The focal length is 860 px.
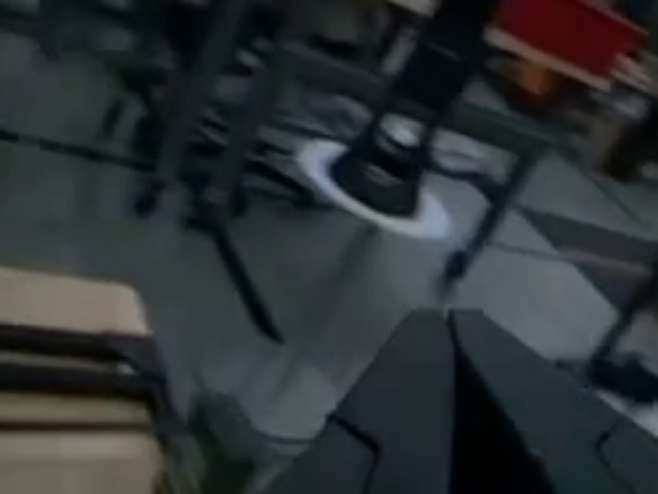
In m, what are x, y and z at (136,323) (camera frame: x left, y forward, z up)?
(0.206, 0.941, -0.081)

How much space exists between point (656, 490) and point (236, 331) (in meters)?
2.392

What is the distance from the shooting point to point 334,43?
276.2 centimetres

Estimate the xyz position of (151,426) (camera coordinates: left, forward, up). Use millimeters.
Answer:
(169, 845, -171)

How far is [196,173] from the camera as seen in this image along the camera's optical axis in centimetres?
290.2

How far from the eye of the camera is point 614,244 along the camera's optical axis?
4499 mm

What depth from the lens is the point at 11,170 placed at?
2586 millimetres

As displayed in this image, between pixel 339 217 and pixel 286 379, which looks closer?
pixel 286 379

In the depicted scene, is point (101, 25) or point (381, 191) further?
point (101, 25)

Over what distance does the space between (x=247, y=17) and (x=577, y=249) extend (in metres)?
2.269

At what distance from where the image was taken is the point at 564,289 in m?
3.827

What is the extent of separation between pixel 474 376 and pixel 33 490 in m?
0.497

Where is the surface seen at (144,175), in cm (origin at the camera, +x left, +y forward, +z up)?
(61.6, 290.1, 24.3)

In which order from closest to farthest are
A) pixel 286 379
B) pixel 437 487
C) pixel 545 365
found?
pixel 437 487 < pixel 545 365 < pixel 286 379

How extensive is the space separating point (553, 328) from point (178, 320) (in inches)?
66.13

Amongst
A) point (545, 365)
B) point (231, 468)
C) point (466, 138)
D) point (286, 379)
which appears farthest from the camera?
point (466, 138)

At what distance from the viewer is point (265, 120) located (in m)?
2.753

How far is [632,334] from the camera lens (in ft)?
11.165

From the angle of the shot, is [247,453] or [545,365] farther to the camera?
[247,453]

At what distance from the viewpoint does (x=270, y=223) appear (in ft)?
10.146

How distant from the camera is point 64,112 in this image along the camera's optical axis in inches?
119.30

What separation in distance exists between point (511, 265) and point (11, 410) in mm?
3170

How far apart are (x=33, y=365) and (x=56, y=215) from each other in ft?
5.818
